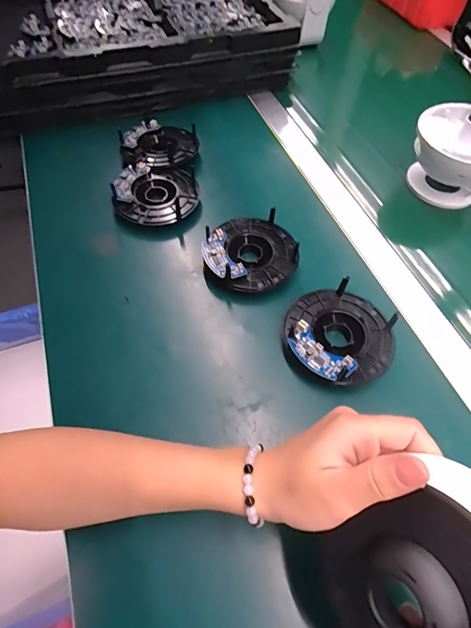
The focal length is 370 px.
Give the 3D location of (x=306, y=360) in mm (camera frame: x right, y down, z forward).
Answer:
(63, 41, 329)

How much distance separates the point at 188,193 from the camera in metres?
0.452

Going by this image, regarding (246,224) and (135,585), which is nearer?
(135,585)

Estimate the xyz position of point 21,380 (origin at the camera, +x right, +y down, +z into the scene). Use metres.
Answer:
(-0.381, 0.118, 0.667)

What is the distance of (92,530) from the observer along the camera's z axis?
0.261 metres

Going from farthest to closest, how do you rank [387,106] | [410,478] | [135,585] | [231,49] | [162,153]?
[387,106] > [231,49] > [162,153] > [135,585] > [410,478]

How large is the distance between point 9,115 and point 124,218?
25.2 centimetres

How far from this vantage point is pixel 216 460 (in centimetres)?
23.6

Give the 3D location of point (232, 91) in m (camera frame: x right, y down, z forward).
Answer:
(-0.005, -0.344, 0.579)

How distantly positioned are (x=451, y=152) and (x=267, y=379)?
341 millimetres

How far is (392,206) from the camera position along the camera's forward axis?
29.28 inches

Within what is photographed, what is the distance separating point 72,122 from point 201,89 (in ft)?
0.620

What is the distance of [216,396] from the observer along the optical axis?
1.111 feet

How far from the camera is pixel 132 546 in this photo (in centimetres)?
26.8

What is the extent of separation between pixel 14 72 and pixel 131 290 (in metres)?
0.309

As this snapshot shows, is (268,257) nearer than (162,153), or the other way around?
(268,257)

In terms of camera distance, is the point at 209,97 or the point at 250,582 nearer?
the point at 250,582

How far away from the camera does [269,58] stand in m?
0.573

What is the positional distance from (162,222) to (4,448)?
279 mm

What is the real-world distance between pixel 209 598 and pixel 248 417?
5.17 inches

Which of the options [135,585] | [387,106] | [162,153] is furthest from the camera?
[387,106]

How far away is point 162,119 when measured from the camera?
51.4 centimetres

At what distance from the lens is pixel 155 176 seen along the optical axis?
0.463 metres
